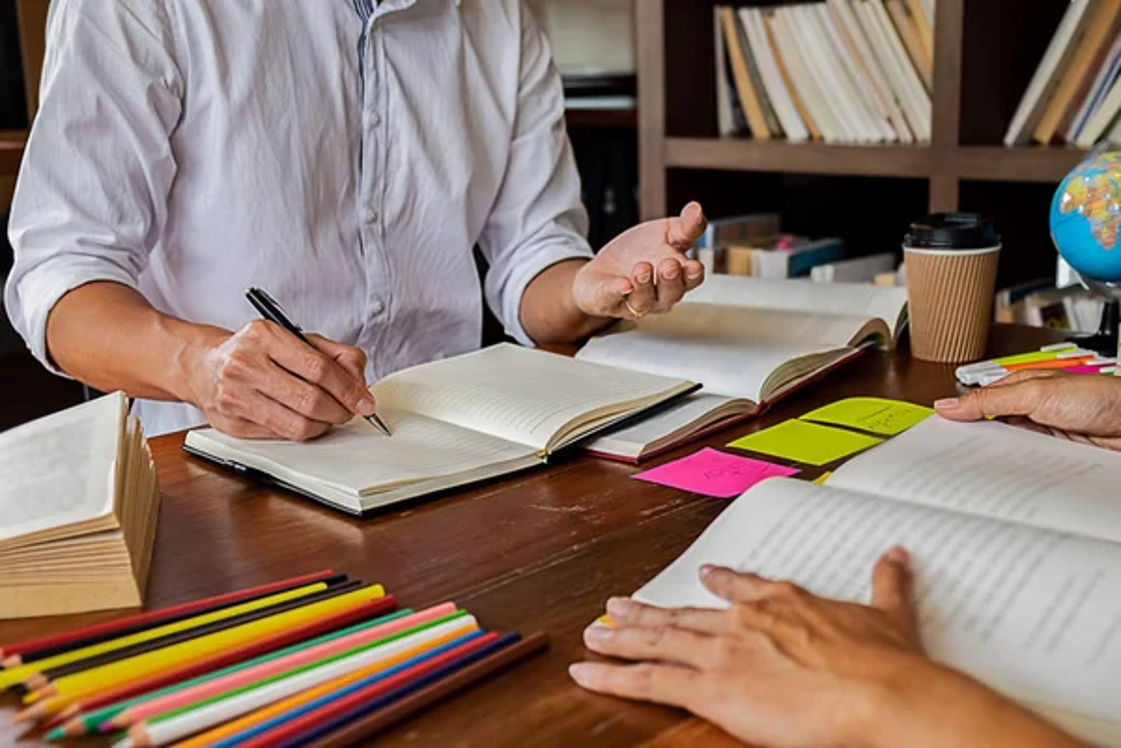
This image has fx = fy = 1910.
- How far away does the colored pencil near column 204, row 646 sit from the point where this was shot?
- About 834 millimetres.
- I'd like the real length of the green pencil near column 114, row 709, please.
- About 157 millimetres.
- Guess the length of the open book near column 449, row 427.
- About 307 millimetres.
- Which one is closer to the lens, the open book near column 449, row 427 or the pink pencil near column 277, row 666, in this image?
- The pink pencil.
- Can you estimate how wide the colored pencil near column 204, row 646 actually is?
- About 8 millimetres.
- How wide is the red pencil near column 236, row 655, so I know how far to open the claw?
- About 7 millimetres.
